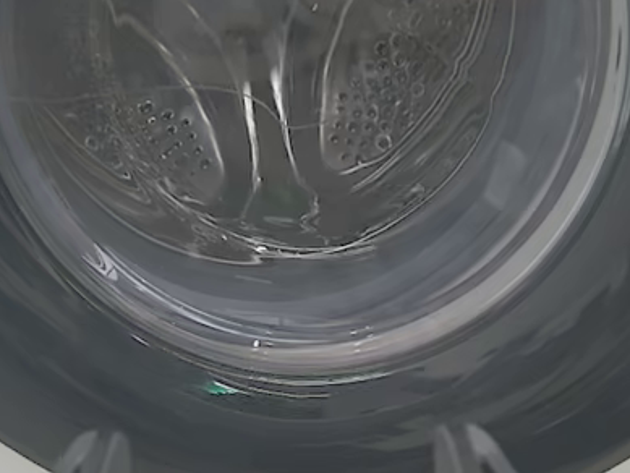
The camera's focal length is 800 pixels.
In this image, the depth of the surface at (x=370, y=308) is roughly 16.5 in.
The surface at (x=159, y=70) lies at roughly 15.3 in from the camera.
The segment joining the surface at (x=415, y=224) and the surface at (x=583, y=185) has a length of 3.5 in.
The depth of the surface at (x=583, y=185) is 14.8 in.
